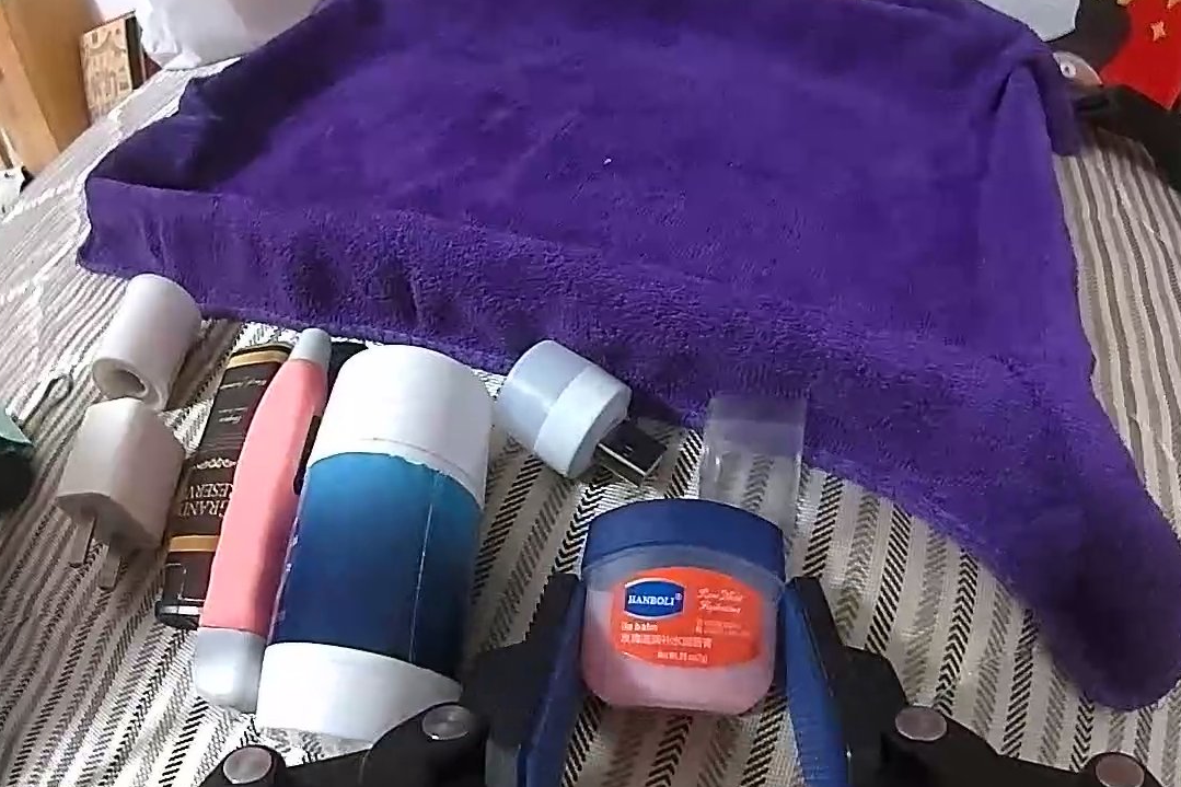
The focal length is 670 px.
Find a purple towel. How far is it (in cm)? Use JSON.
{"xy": [710, 186], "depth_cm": 20.1}
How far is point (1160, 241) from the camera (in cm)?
20.7
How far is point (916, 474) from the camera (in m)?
0.131
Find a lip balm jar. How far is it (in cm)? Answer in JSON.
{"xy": [680, 577], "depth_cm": 11.0}
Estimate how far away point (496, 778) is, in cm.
7.0
